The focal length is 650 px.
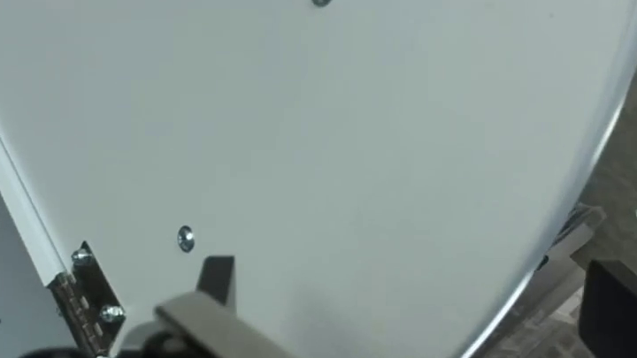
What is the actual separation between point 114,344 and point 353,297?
0.429 ft

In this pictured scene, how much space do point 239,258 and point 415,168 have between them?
0.235ft

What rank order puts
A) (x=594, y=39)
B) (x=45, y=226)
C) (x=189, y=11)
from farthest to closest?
(x=45, y=226)
(x=189, y=11)
(x=594, y=39)

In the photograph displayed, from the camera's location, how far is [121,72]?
25.7 centimetres

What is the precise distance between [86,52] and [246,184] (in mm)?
119

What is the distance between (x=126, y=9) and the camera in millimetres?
255

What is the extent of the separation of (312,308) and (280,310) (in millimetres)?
14

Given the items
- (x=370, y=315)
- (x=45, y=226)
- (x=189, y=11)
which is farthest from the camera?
(x=45, y=226)

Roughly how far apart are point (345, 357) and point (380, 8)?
94mm

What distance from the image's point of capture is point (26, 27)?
1.045 feet

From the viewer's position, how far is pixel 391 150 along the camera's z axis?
0.556 ft

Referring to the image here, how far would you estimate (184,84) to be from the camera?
0.229 metres

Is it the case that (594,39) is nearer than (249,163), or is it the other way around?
(594,39)

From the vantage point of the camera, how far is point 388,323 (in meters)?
0.167

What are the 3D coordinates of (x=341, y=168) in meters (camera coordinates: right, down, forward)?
(0.006, -0.003, 0.180)

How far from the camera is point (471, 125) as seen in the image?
0.155m

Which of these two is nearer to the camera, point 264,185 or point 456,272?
point 456,272

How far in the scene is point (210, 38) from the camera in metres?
0.220

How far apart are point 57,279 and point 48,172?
0.054 meters

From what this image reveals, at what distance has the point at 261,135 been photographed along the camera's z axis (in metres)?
0.202

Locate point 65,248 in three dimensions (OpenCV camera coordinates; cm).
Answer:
(-11.4, 3.2, 28.9)

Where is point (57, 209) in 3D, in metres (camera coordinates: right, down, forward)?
(-0.121, 0.014, 0.295)

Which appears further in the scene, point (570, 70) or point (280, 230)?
point (280, 230)
